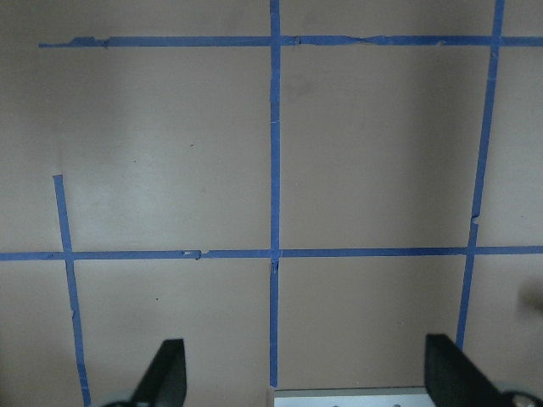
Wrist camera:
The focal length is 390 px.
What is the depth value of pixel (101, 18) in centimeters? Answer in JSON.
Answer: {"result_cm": 41.0}
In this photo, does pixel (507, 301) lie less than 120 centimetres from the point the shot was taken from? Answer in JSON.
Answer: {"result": true}
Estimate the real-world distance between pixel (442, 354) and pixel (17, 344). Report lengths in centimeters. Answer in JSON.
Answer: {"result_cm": 54.8}
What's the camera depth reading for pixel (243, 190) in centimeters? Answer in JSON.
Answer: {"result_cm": 46.0}
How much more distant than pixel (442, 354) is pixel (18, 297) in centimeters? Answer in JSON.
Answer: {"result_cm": 35.5}
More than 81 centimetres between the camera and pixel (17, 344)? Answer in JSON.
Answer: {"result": false}
